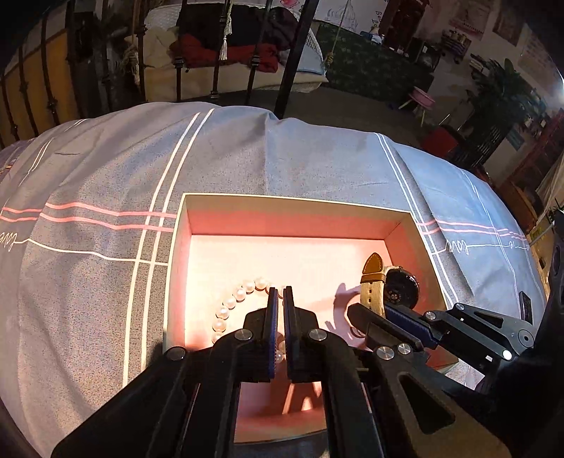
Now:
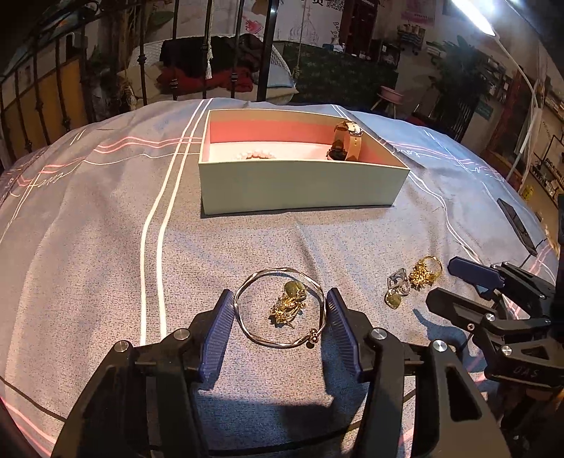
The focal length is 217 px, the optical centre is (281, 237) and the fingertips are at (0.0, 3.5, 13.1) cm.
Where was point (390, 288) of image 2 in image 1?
out of view
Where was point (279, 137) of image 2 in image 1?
[293, 231]
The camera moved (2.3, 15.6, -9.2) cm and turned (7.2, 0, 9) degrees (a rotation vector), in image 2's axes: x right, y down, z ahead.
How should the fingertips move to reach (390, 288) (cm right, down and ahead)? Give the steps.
In image 1: out of view, so can't triangulate
Estimated depth ~ 13.9 cm
Right of the camera ~ 7.9 cm
Down from the camera ~ 3.7 cm
Offset = (right, down, depth) - fingertips = (7.9, 3.7, 13.9) - (0.0, 3.5, 13.1) = (7.9, 0.2, 0.8) cm
Between the fingers? no
